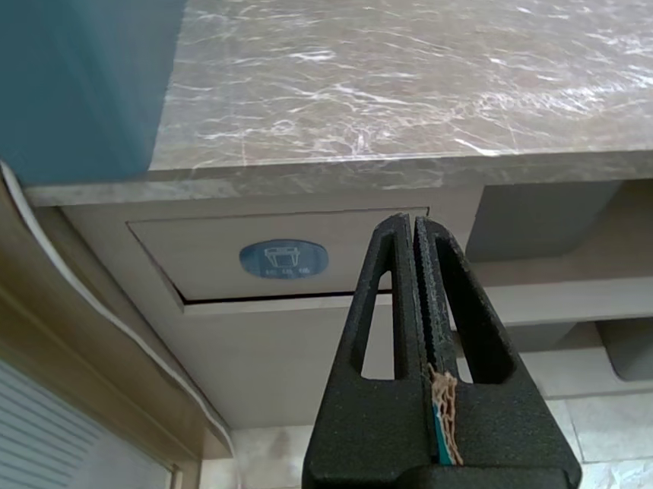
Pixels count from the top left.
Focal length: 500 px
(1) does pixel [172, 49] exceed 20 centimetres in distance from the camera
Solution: Yes.
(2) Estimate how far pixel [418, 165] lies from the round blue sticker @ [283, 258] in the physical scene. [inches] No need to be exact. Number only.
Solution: 9
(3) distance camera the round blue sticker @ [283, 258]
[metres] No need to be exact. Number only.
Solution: 0.59
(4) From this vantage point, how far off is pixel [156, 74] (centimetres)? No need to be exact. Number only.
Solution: 43
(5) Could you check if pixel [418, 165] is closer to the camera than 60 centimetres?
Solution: Yes.
